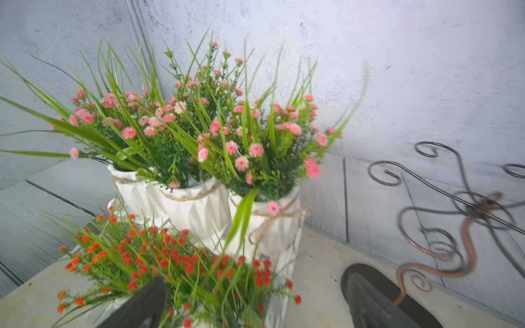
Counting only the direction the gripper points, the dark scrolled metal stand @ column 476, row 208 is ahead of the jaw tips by 12.7 centimetres.
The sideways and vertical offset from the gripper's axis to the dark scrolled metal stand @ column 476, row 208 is 27.3 centimetres to the right and 5.3 centimetres down.
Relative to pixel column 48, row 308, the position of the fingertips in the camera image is higher.
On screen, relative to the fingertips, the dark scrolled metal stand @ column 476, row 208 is higher.
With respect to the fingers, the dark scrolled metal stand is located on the right.
